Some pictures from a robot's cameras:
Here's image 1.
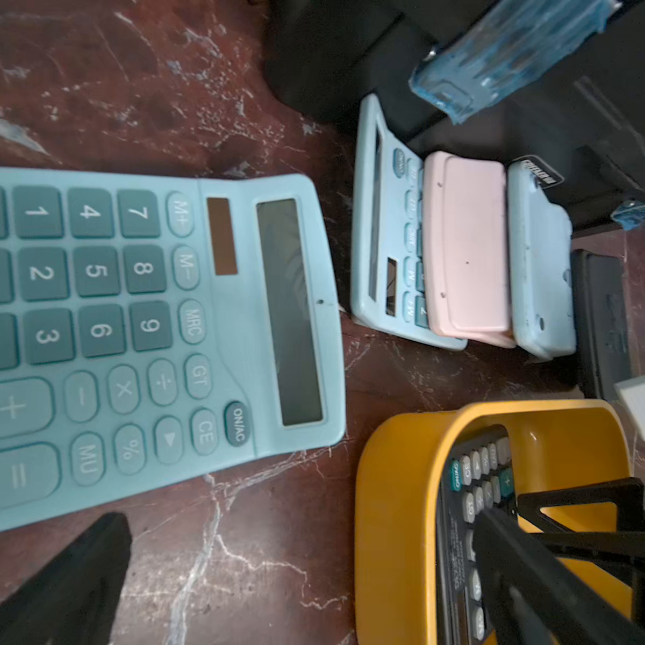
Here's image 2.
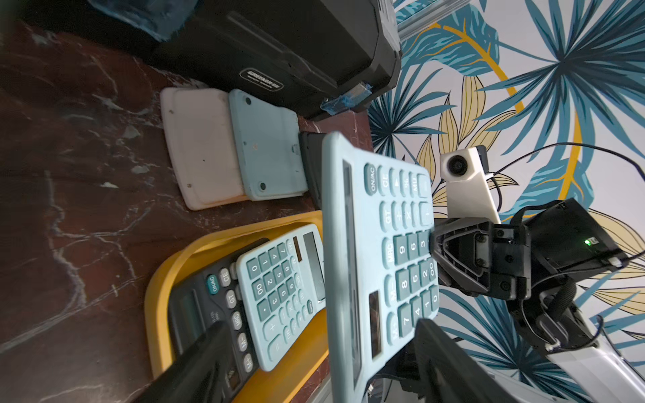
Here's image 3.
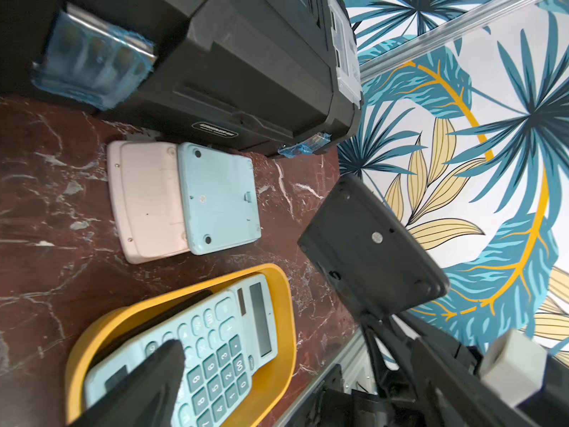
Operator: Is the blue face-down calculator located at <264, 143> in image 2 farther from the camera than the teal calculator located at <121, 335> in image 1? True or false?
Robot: True
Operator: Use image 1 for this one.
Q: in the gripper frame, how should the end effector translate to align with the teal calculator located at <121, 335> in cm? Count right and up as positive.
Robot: [-7.1, 1.9]
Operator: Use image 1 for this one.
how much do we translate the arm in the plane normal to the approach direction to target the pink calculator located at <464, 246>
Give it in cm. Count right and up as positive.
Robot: [10.9, 2.1]
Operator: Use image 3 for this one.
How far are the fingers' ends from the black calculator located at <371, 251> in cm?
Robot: 13.2
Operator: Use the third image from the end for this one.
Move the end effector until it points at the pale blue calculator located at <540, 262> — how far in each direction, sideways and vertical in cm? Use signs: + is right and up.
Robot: [16.5, 0.9]
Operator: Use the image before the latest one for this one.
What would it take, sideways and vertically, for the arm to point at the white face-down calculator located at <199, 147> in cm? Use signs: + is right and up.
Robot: [-12.6, 2.9]
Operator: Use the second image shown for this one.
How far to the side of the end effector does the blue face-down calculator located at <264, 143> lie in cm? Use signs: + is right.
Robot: -6.9
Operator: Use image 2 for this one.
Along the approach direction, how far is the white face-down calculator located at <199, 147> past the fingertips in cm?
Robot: 16.9
